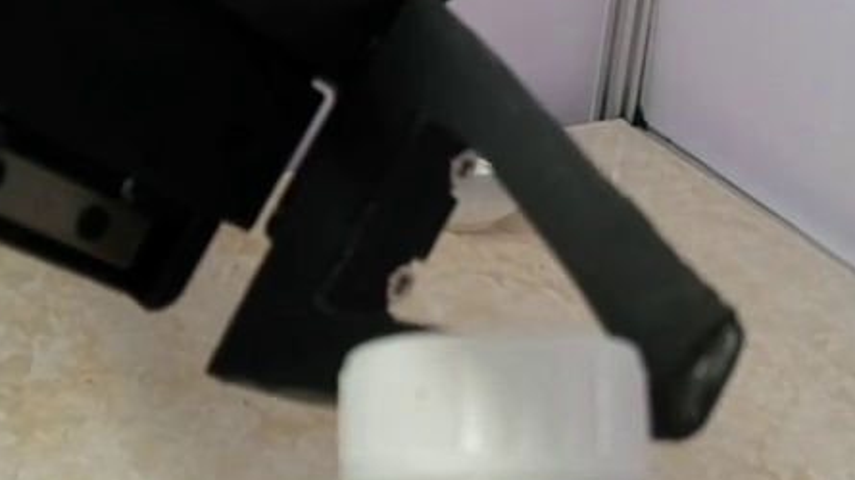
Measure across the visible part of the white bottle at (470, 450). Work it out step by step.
True size ~ 2.7 cm
Edge pixels: (341, 450), (646, 450)
Apparent size = 646 - 341 = 305 px
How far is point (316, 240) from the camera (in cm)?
14.8
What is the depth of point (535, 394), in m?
0.078
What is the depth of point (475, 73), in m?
0.143
